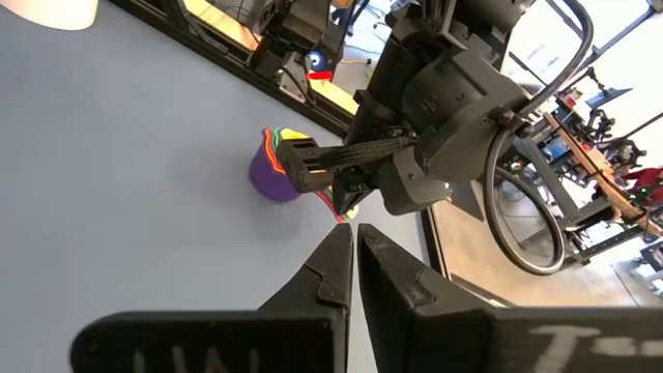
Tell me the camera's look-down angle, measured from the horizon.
About 35 deg.

